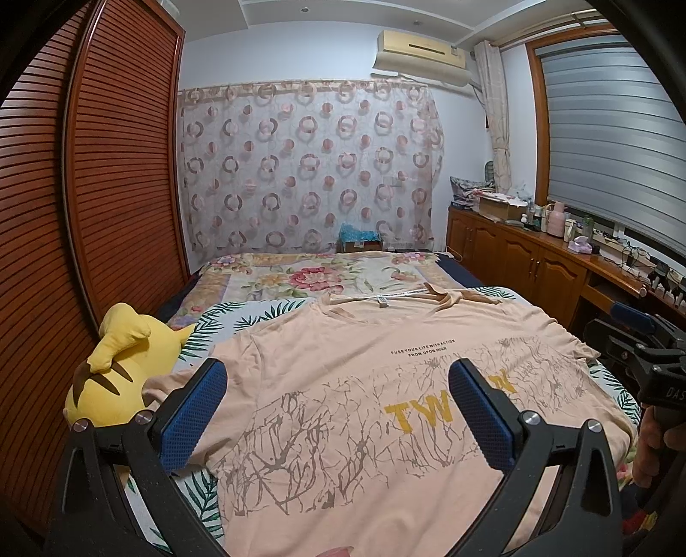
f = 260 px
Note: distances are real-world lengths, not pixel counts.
The distance of the spot at pixel (332, 167) from the spot at pixel (403, 390) is about 2.01 meters.
The spot at pixel (225, 172) sits 1.83 meters from the camera.
From the viewpoint of this photo, the spot at pixel (355, 487) is 0.18 meters away.
